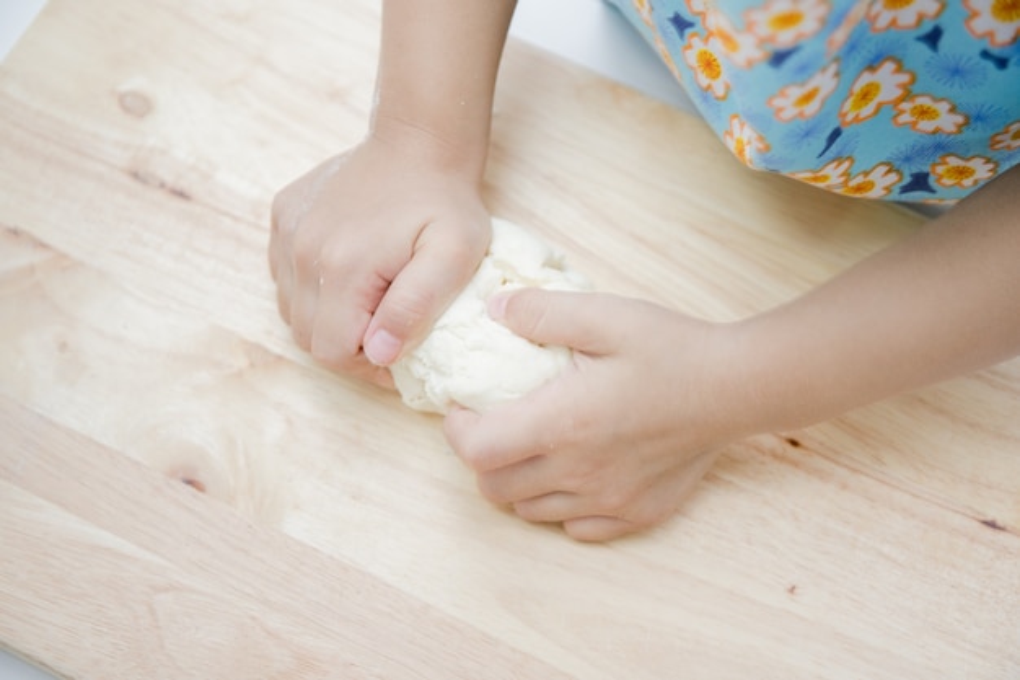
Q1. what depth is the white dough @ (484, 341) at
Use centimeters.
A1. 51.7 cm

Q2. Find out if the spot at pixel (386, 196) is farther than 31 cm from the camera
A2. yes

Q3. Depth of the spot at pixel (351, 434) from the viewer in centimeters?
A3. 54.8 cm

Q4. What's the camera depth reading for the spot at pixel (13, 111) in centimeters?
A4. 58.4 cm

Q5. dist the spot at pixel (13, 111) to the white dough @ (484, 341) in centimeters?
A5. 21.4 cm

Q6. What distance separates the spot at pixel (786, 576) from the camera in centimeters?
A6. 53.9 cm

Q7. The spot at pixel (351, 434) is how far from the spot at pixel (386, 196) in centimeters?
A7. 8.7 cm

